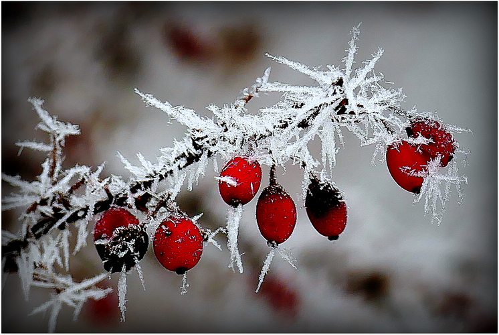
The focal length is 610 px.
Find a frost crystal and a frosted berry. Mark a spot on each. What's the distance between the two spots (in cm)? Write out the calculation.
Frost crystal: pixel (233, 236), depth ≈ 12.0 cm
Frosted berry: pixel (120, 239), depth ≈ 12.0 cm
Offset across the image ≈ 2.2 cm
Depth offset = 12.0 − 12.0 = 0.0 cm
Distance = √(offset across the image² + depth offset²) = √(2.2² + 0.0²) = 2.2 cm
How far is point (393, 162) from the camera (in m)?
0.123
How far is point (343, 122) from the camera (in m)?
0.116
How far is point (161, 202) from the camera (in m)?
0.125
